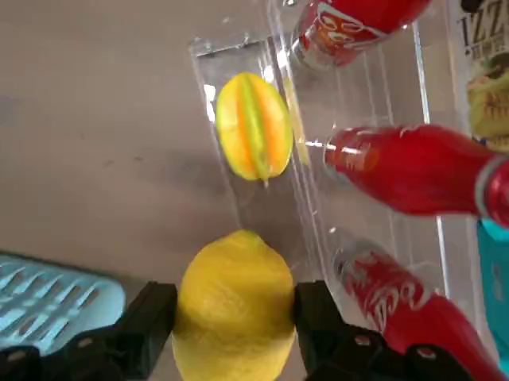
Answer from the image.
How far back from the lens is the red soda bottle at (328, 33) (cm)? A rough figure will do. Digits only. 18
